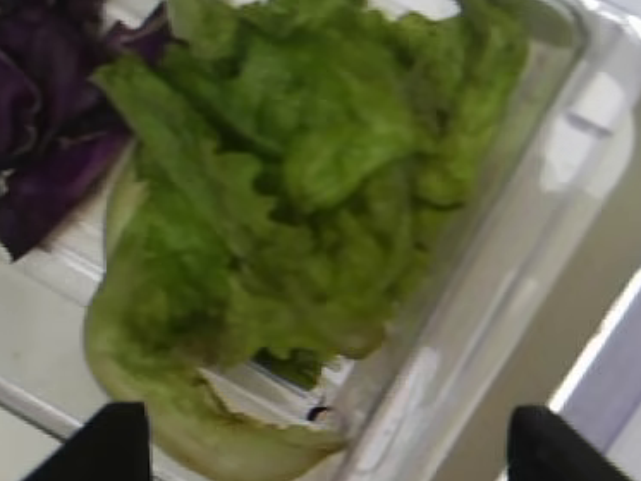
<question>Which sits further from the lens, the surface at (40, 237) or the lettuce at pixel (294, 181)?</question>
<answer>the surface at (40, 237)</answer>
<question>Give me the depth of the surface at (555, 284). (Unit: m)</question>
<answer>roughly 0.21 m</answer>
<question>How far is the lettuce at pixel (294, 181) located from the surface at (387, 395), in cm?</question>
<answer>roughly 8 cm</answer>
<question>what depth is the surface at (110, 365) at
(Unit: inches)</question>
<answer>roughly 8 in</answer>
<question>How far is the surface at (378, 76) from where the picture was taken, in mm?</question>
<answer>roughly 189 mm</answer>
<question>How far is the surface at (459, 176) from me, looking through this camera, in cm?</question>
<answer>roughly 18 cm</answer>
